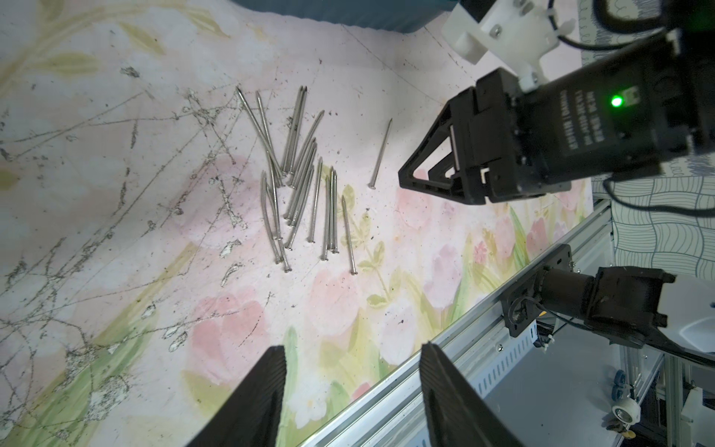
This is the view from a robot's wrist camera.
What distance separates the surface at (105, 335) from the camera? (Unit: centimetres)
16.9 cm
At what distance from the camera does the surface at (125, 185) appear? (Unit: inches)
6.7 in
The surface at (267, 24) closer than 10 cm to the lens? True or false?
false
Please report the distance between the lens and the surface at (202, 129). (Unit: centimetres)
19.0 cm
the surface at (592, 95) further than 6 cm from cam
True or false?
true
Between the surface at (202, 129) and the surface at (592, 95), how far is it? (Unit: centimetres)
24.2 cm
